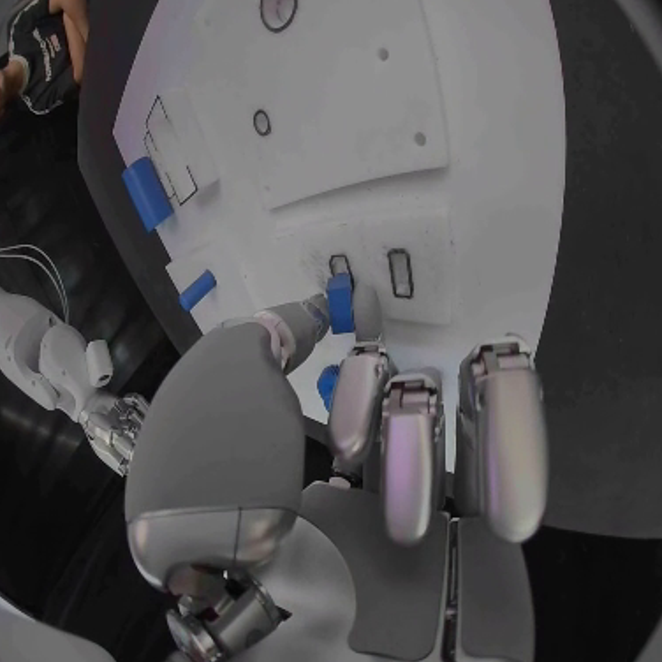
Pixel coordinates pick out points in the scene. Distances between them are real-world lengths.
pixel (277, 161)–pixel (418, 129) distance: 3.0 inches
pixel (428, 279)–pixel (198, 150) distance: 6.8 inches
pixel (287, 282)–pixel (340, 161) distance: 3.3 inches
